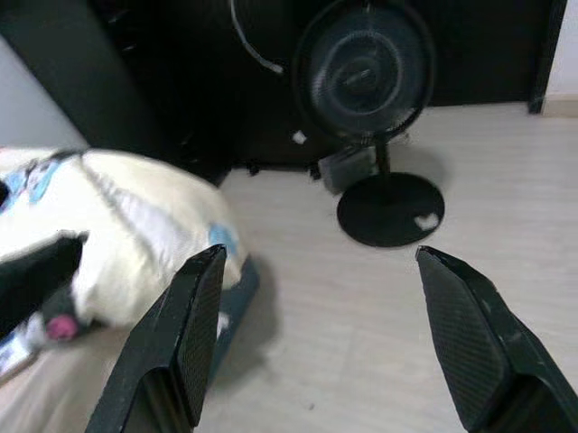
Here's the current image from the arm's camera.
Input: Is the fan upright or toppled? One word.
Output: Upright
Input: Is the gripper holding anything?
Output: No, it's empty.
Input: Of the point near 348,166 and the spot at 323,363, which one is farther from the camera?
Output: the point near 348,166
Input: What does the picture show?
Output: A black fan with a round base stands on a pale floor near a dark panel, with pale patterned fabric on the left and black gripper fingers in the foreground.
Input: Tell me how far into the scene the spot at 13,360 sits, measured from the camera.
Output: 501 mm
